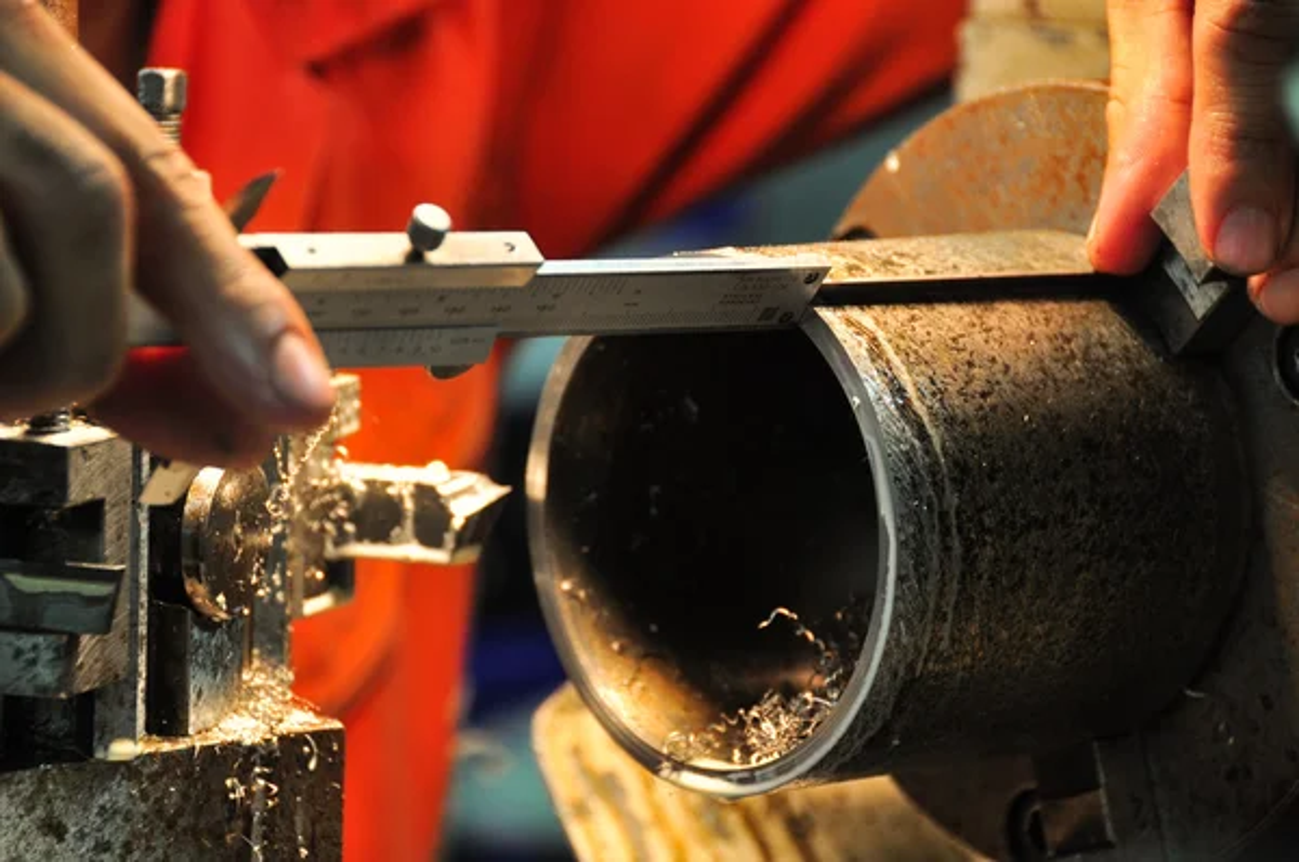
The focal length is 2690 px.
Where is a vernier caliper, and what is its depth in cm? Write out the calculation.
Location: (598, 297)
Edge pixels: (137, 310), (1085, 265)
Span in the image = sqrt((1085 - 137)**2 + (310 - 265)**2) = 949 px
Physical span ~ 21.7 cm
Distance = focal length * physical span / span in the image = 2690 * 21.7 / 949 = 61.5 cm
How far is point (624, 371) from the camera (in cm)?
73.2
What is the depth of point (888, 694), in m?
0.638
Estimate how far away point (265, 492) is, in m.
0.689
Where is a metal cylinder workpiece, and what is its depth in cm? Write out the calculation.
Location: (880, 538)
Edge pixels: (535, 564), (1243, 505)
Span in the image = sqrt((1243 - 535)**2 + (564 - 505)**2) = 710 px
Physical span ~ 18.3 cm
Distance = focal length * physical span / span in the image = 2690 * 18.3 / 710 = 69.3 cm
